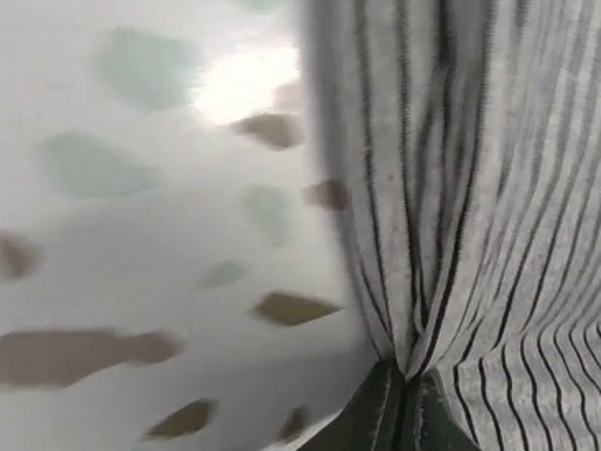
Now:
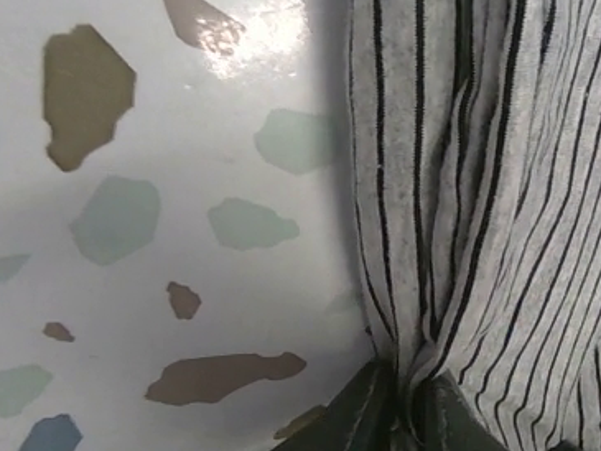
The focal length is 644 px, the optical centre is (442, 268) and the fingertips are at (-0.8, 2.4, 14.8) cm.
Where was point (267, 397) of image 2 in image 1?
[134, 386]
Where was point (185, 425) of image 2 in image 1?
[22, 414]
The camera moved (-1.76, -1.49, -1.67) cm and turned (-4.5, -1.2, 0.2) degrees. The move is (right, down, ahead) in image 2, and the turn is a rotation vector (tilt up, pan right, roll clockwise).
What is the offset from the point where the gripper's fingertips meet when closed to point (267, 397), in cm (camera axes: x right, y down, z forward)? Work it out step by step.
Same point in image 1: (134, 386)
Lens distortion: small
Corrected for the turn = (134, 386) rotated by (4.5, 1.2, -0.2) degrees = (154, 335)
Disparity in x = 154 - 267 = -113 px
Pixels from centre = 154 - 442 = -288 px
Depth = (focal length * move right - pixels from centre * move ahead) / disparity = (644 * (-1.76) - (-288) * (-1.67)) / (-113) = (-1133.44 - 480.96) / (-113) = -1614.4 / (-113) = 14.3 cm
Right of the camera = (x - centre x) * depth / focal length = (267 - 442) * 14.3 / 644 = -3.9 cm
Down from the camera = (y - centre y) * depth / focal length = (397 - 268) * 14.3 / 644 = 2.9 cm
From the fingertips = (right, down, depth) - fingertips = (-3.9, 2.9, 14.3) - (-0.8, 2.4, 14.8) = (-3.1, 0.5, -0.5) cm
Would the fingertips close on that exact spot? maybe
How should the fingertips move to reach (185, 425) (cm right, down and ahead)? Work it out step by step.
Same point in image 1: (22, 414)
Lens distortion: small
Corrected for the turn = (22, 414) rotated by (4.5, 1.2, -0.2) degrees = (47, 361)
Disparity in x = 47 - 185 = -138 px
Pixels from centre = 47 - 442 = -395 px
Depth = (focal length * move right - pixels from centre * move ahead) / disparity = (644 * (-1.76) - (-395) * (-1.67)) / (-138) = (-1133.44 - 659.65) / (-138) = -1793.09 / (-138) = 13.0 cm
Right of the camera = (x - centre x) * depth / focal length = (185 - 442) * 13.0 / 644 = -5.2 cm
Down from the camera = (y - centre y) * depth / focal length = (425 - 268) * 13.0 / 644 = 3.2 cm
From the fingertips = (right, down, depth) - fingertips = (-5.2, 3.2, 13.0) - (-0.8, 2.4, 14.8) = (-4.4, 0.8, -1.8) cm
Would the fingertips close on that exact spot? maybe
